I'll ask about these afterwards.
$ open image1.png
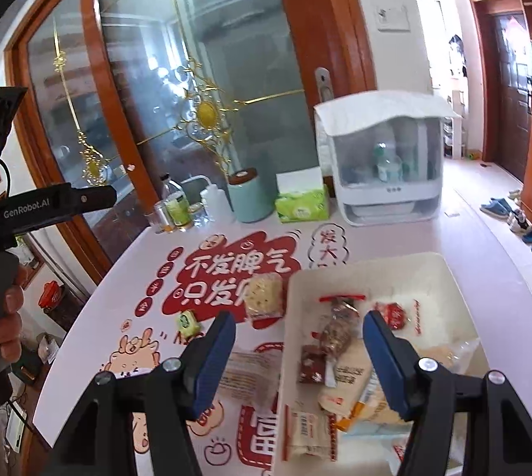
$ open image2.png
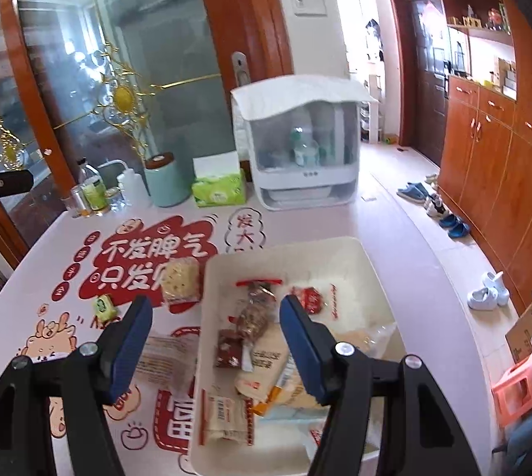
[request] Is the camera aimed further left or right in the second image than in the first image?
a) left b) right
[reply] b
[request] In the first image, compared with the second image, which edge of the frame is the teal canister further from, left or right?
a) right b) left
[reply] b
